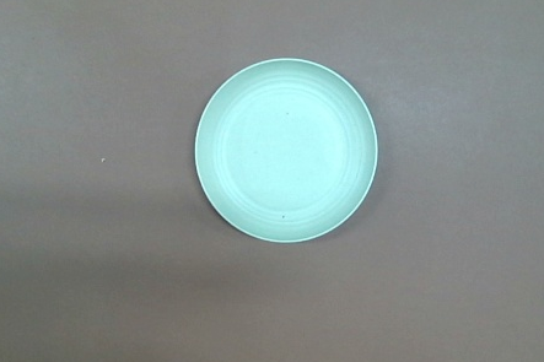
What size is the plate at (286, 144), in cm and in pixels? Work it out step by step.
True size ≈ 22.7 cm
Edges: (286, 59), (286, 242)
Size in pixels = 242 - 59 = 183 px
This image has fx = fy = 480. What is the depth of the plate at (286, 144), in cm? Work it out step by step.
Distance from the camera = focal length * true size / size in pixels = 480 * 22.7 / 183 = 59.5 cm
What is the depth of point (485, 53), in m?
0.585
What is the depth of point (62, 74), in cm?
60.1
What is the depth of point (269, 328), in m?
0.643
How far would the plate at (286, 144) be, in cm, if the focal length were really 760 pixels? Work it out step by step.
Distance from the camera = focal length * true size / size in pixels = 760 * 22.7 / 183 = 94.3 cm
